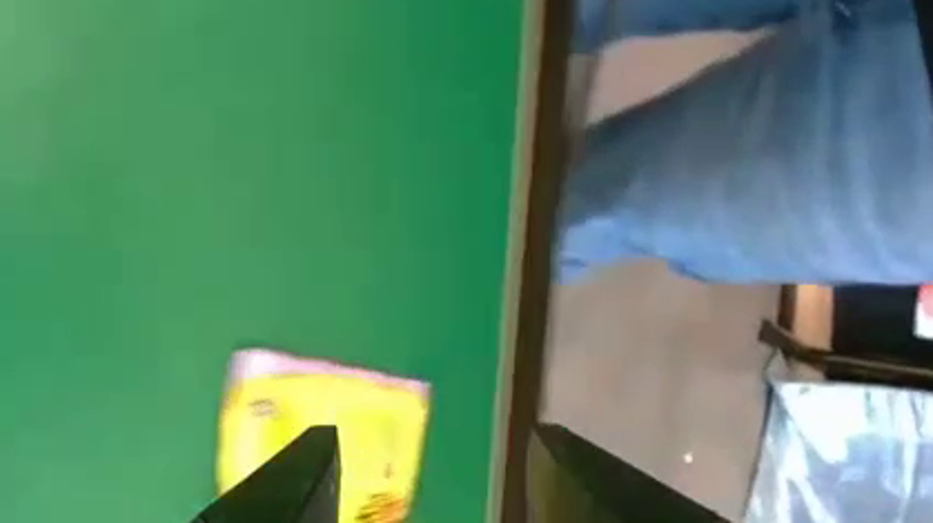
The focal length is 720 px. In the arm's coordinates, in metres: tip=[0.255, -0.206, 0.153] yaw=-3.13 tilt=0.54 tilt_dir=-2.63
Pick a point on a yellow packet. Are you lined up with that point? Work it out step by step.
Yellow packet: at (290, 395)
Where the gripper would land: (190, 349)
Offset right in the picture ≈ 0.036 m
Offset up in the picture ≈ -0.018 m
Picture right, in the arm's axes = (cos(yaw), sin(yaw)) = (cos(-3.13), sin(-3.13)) = (-1.000, -0.012)
Picture up, in the arm's axes = (-sin(yaw), cos(yaw)) = (0.012, -1.000)
Move = offset right × picture right + offset up × picture up = 0.036 × (-1.000, -0.012) + (-0.018) × (0.012, -1.000) = (-0.036, 0.018) m
Goal = tip + move = (0.255, -0.206) + (-0.036, 0.018) = (0.219, -0.188) m
Distance to move = √((-0.036)² + 0.018²) = 0.040 m
Lined up (within 0.02 m)? 0.040 ≥ 0.02, so no
